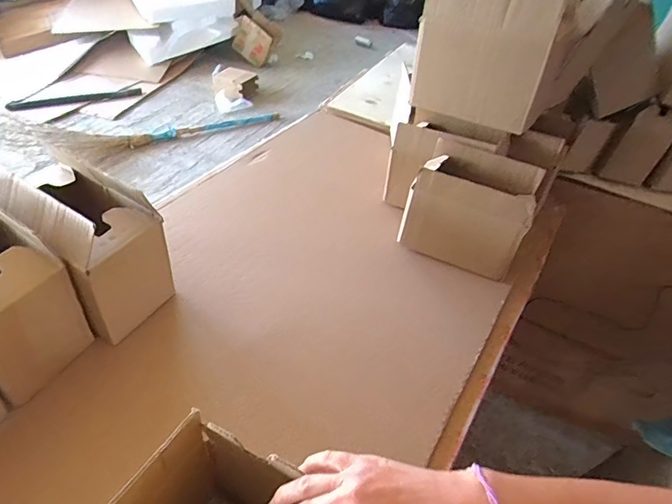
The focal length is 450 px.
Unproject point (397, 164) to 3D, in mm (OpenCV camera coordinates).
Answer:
(125, -180, 930)

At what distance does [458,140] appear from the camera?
82.2 cm

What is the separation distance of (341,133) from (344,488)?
1043 mm

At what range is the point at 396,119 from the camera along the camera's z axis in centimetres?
117.3

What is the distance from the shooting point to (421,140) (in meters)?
0.855

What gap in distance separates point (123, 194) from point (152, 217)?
0.050 metres

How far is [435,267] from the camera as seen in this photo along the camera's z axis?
87.1cm

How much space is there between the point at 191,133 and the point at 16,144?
2.863 feet

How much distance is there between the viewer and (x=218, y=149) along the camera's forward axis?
2501 millimetres

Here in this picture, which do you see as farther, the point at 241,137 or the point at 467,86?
the point at 241,137

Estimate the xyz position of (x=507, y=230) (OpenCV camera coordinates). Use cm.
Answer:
(28.8, -3.7, 77.9)

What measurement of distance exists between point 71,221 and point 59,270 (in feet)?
0.202

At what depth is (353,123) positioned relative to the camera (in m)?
1.234

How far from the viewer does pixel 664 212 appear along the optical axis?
1.135 m

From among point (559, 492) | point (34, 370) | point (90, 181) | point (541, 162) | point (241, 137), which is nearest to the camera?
point (559, 492)

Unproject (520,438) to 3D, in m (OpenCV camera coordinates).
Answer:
(0.538, 0.545, 1.347)

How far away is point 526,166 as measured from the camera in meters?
0.789

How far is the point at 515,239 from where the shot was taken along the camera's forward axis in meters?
0.788

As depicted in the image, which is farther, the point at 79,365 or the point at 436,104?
the point at 436,104

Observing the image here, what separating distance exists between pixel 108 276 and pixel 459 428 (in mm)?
519

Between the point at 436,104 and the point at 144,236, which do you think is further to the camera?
the point at 436,104

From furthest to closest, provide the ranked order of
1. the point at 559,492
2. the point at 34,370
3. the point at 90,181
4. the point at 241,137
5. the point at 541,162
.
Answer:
the point at 241,137, the point at 541,162, the point at 90,181, the point at 34,370, the point at 559,492

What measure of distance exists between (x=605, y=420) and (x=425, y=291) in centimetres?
101.0
